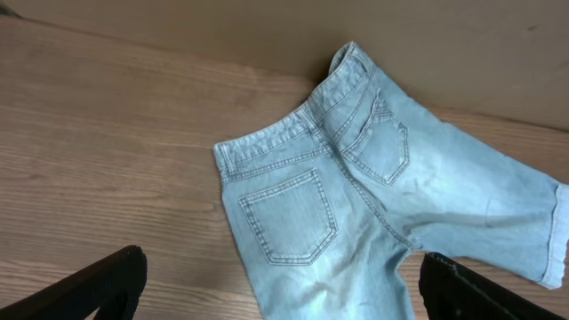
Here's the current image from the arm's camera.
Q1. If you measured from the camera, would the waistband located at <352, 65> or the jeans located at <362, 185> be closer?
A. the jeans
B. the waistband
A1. B

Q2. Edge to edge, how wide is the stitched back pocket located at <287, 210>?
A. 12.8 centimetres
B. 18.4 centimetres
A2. A

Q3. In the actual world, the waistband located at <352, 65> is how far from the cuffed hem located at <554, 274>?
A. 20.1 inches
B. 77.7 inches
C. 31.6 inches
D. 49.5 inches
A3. A

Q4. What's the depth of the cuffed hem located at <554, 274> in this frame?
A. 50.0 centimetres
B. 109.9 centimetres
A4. A

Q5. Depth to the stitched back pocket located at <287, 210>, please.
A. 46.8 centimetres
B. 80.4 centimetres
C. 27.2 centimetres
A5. A

